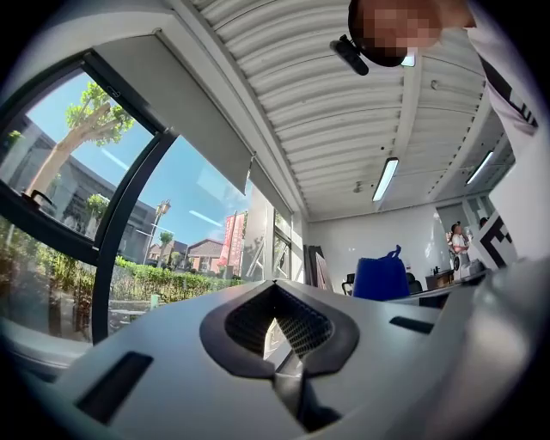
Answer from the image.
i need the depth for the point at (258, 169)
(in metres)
1.728 metres.

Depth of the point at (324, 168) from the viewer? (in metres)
2.224 metres.

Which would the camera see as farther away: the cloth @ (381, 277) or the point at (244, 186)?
The point at (244, 186).

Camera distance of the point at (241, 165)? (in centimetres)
134.2 centimetres.

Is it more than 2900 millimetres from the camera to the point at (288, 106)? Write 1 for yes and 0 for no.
0

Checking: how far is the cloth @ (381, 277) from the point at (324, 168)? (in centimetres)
246.6 centimetres.

